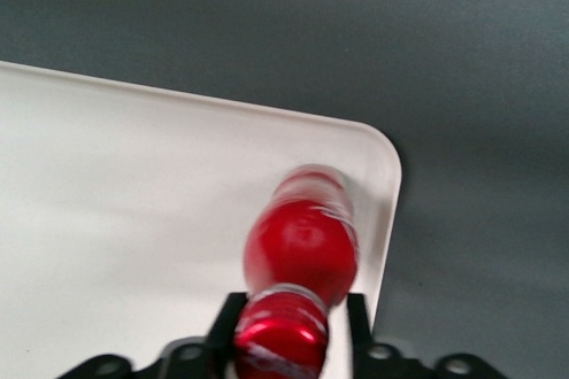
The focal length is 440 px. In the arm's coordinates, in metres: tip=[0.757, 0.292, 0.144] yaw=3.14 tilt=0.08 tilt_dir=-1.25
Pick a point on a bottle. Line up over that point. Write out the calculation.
Bottle: pixel (301, 247)
Going straight down, the gripper lands at: (289, 318)
Error right in the image ≈ 0.003 m
Error up in the image ≈ 0.020 m
Image right, in the arm's axes = (cos(yaw), sin(yaw)) = (cos(3.14), sin(3.14)) = (-1.000, 0.002)
Image up, in the arm's axes = (-sin(yaw), cos(yaw)) = (-0.002, -1.000)
Move = error right · image right + error up · image up = 0.003 · (-1.000, 0.002) + 0.020 · (-0.002, -1.000) = (-0.003, -0.020) m
New position = tip + move = (0.757, 0.292) + (-0.003, -0.020) = (0.754, 0.272) m
Length of the move = √((-0.003)² + (-0.020)²) = 0.02022 m
Lined up before moving (within 0.02 m)? 0.02022 ≥ 0.02, so no
